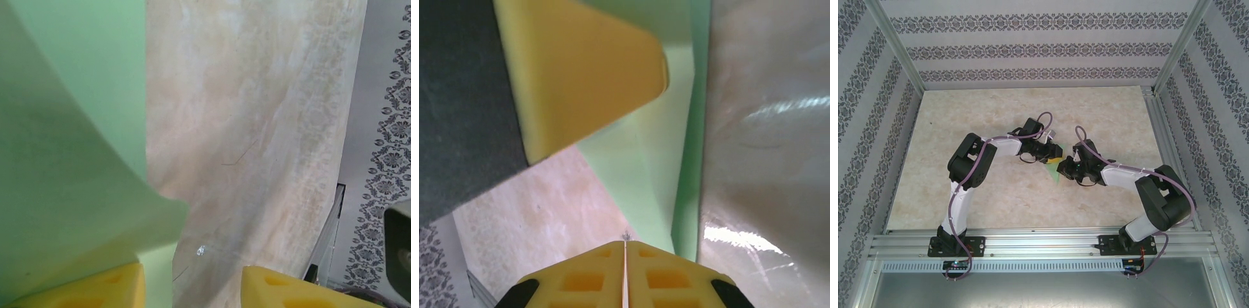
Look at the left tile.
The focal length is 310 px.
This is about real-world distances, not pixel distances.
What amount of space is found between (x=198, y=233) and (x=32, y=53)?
102 mm

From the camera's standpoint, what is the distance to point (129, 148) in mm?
89

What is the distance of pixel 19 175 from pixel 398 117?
23.39 inches

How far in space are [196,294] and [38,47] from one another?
0.131 metres

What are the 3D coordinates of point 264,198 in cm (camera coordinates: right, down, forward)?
(4.0, 3.0, 20.9)

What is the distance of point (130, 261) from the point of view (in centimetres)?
9.7

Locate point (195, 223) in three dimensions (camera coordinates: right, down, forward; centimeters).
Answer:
(-0.4, 3.1, 13.5)

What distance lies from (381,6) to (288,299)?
536 mm

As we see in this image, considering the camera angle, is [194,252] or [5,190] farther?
[194,252]

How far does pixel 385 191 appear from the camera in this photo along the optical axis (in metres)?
0.593

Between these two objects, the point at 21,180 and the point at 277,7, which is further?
the point at 277,7

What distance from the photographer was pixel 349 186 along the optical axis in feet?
2.056

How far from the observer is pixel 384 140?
21.83 inches

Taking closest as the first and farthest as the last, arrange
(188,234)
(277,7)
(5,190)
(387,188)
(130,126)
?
(5,190)
(130,126)
(188,234)
(277,7)
(387,188)

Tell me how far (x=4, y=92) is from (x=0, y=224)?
0.027 meters

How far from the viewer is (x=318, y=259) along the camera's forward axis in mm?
491

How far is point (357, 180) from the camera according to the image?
2.009 feet

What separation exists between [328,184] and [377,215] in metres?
0.271

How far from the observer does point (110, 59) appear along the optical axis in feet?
0.257

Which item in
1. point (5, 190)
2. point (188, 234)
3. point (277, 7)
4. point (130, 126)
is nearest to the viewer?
point (5, 190)

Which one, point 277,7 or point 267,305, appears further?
point 277,7

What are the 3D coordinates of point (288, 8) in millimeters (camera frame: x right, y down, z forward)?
(46, -81, 176)

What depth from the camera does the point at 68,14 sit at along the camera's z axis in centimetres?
6.6
